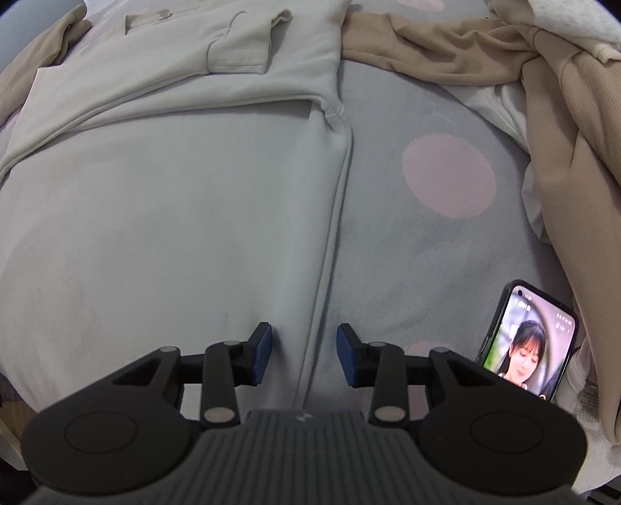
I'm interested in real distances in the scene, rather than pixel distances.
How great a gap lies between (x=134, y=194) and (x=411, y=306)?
0.734 feet

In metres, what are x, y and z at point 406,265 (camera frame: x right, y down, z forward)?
(0.061, 0.002, 0.170)

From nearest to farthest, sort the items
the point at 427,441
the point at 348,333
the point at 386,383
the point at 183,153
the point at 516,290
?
the point at 427,441 < the point at 386,383 < the point at 348,333 < the point at 516,290 < the point at 183,153

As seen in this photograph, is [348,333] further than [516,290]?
No

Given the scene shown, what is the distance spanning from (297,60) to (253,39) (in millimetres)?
49

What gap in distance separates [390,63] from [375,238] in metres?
0.160

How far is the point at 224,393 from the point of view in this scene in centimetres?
6.6

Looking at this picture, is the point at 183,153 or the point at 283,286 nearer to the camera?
the point at 283,286

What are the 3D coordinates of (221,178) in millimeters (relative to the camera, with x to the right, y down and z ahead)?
(-62, -61, 197)

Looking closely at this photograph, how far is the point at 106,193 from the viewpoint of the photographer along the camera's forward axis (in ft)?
0.687

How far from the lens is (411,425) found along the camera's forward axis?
0.179 ft

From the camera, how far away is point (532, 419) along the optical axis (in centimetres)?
4.5

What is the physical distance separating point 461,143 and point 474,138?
1.5 centimetres

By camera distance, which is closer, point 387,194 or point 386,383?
point 386,383

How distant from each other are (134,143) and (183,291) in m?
0.157

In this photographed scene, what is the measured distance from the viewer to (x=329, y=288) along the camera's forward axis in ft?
0.567

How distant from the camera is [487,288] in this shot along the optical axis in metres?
0.160

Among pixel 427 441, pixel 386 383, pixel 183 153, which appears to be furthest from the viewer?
pixel 183 153

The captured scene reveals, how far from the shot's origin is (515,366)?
136mm

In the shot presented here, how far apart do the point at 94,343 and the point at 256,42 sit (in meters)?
0.285

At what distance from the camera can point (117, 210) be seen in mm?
203

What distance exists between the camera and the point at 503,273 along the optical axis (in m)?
0.160

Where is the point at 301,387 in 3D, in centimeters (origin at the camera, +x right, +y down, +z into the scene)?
(-0.4, 7.2, 15.8)
